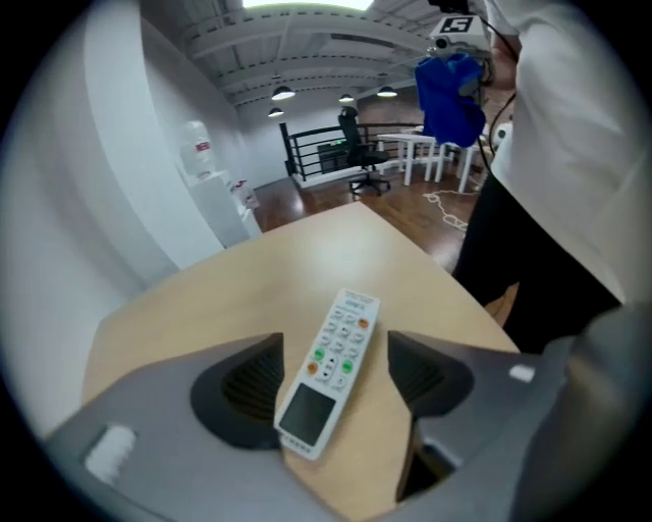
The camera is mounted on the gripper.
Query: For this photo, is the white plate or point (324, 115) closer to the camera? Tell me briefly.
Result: I'd need a view that shows the white plate, and this one doesn't.
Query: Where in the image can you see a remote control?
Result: (330, 381)
